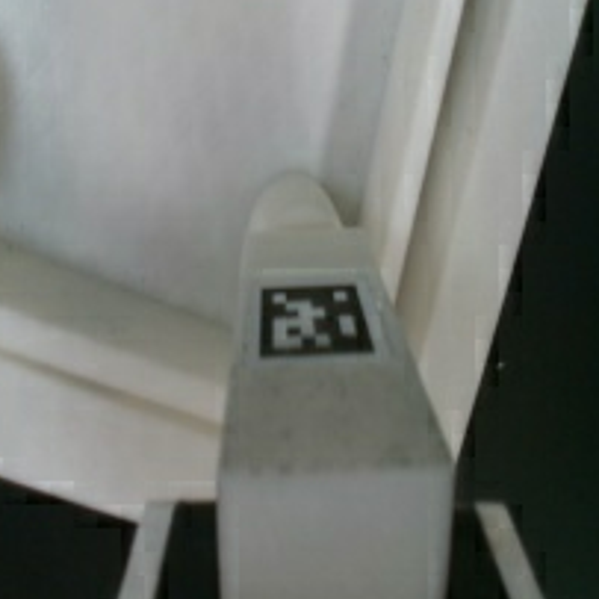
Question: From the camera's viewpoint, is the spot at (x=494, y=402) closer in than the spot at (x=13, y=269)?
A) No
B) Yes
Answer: A

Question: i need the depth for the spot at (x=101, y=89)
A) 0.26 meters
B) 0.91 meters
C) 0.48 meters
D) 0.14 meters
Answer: D

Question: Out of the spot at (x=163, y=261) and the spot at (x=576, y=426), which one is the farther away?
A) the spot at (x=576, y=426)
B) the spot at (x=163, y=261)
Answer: A

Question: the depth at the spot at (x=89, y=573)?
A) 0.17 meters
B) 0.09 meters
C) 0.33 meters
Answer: A

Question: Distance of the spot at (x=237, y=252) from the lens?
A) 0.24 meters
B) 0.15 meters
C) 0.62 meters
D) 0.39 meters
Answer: B

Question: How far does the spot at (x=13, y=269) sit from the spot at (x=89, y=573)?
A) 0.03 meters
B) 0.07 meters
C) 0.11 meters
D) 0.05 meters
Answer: B

